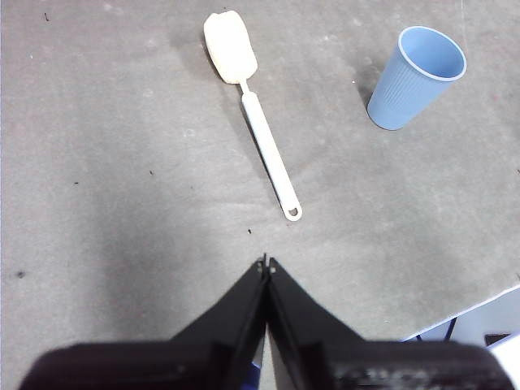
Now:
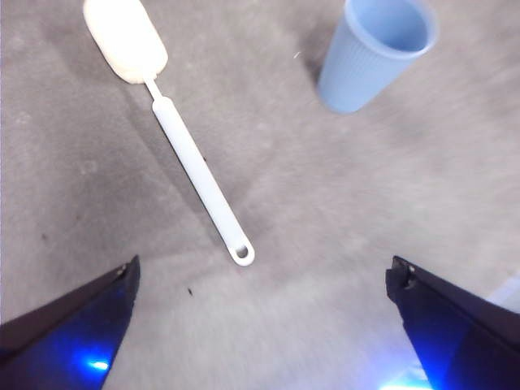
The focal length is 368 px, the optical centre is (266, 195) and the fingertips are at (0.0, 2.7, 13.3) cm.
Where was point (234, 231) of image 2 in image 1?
[289, 196]
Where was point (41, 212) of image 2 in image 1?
[151, 156]
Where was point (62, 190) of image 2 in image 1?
[168, 144]
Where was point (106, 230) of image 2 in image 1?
[195, 177]
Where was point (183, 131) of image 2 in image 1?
[262, 118]
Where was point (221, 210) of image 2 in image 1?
[282, 176]
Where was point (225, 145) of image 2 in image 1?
[289, 136]
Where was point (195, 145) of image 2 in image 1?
[269, 129]
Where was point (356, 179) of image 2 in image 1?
[390, 179]
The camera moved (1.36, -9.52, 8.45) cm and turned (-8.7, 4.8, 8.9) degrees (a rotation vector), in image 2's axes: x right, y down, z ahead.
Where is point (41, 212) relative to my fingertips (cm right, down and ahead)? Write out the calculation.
In image 1: (151, 156)
Lens distortion: small
Corrected for the turn = (151, 156) rotated by (8.7, -4.8, -8.9) degrees = (103, 118)
Shift in y = 118 - 212 = -94 px
Pixels from centre = 118 - 195 = -77 px
Depth = (focal length * move down - pixels from centre * move ahead) / shift = (368 * (-9.52) - (-77) * 8.45) / (-94) = (-3503.36 - (-650.65)) / (-94) = -2852.71 / (-94) = 30.3 cm
Right of the camera = (x - centre x) * depth / focal length = (41 - 266) * 30.3 / 368 = -18.5 cm
Down from the camera = (y - centre y) * depth / focal length = (212 - 195) * 30.3 / 368 = 1.4 cm
Offset = (right, down, depth) - fingertips = (-18.5, 1.4, 30.3) - (0.0, 2.7, 13.3) = (-18.5, -1.3, 17.0) cm
Between the fingers? no
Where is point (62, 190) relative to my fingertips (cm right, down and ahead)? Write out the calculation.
In image 1: (168, 144)
Lens distortion: small
Corrected for the turn = (168, 144) rotated by (8.7, -4.8, -8.9) degrees = (119, 103)
Shift in y = 103 - 190 = -87 px
Pixels from centre = 103 - 195 = -92 px
Depth = (focal length * move down - pixels from centre * move ahead) / shift = (368 * (-9.52) - (-92) * 8.45) / (-87) = (-3503.36 - (-777.4)) / (-87) = -2725.96 / (-87) = 31.3 cm
Right of the camera ~ -17.2 cm
Down from the camera ~ -0.4 cm
Offset = (right, down, depth) - fingertips = (-17.2, -0.4, 31.3) - (0.0, 2.7, 13.3) = (-17.2, -3.1, 18.0) cm
Between the fingers? no
